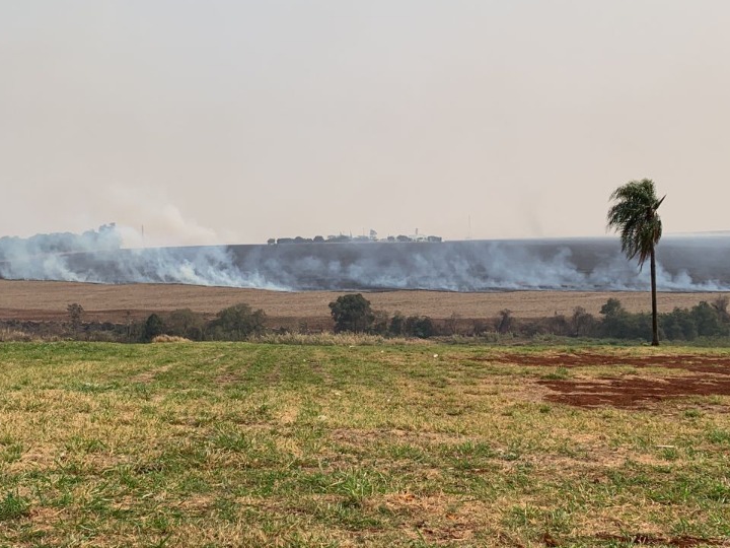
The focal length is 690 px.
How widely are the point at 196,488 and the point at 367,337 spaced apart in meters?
53.6

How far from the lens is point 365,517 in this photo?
322 inches

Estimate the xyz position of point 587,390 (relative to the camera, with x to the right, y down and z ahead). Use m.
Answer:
(7.35, 3.86, 23.19)

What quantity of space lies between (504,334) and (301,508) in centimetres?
6675

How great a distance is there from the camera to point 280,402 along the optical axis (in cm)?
1772

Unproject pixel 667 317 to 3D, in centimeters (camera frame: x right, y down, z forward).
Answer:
(3175, 456, 7405)

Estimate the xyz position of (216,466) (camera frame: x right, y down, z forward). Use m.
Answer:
(-2.28, 2.95, 10.42)

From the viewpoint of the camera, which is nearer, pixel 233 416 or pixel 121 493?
pixel 121 493

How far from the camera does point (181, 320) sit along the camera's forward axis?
74096 mm

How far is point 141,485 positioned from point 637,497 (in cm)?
667

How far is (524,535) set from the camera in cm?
782

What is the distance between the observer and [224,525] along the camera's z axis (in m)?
7.61

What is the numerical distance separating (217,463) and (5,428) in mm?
4339

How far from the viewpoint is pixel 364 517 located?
8.17 m

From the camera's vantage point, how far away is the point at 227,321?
75.2 metres

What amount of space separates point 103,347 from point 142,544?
103ft

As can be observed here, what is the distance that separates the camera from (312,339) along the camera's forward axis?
58.3 metres

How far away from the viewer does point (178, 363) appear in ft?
97.8

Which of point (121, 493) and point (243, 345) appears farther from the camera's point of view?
point (243, 345)

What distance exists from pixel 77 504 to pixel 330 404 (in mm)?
10300

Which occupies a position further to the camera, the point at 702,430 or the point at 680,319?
the point at 680,319

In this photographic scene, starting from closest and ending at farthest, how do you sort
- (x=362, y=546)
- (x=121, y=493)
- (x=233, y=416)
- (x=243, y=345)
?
(x=362, y=546), (x=121, y=493), (x=233, y=416), (x=243, y=345)

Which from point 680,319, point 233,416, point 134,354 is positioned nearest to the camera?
point 233,416
